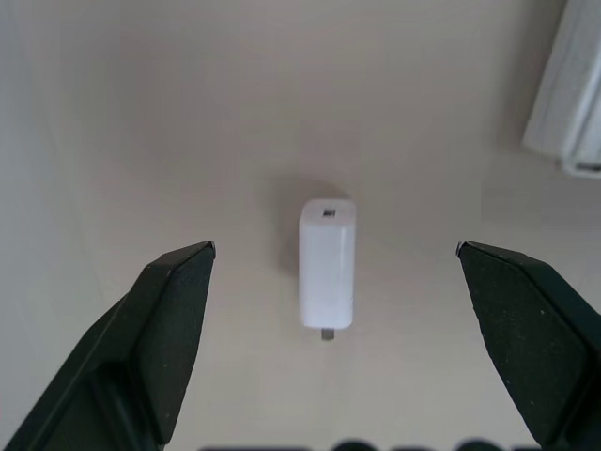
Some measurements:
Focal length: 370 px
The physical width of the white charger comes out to 2 centimetres.
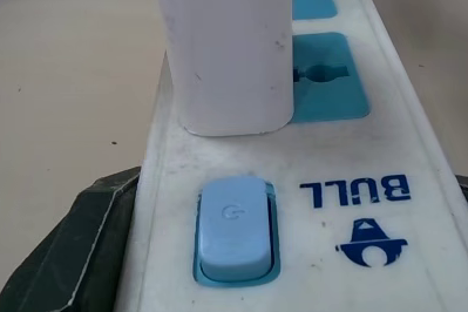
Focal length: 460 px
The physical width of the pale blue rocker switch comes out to 1 centimetre.
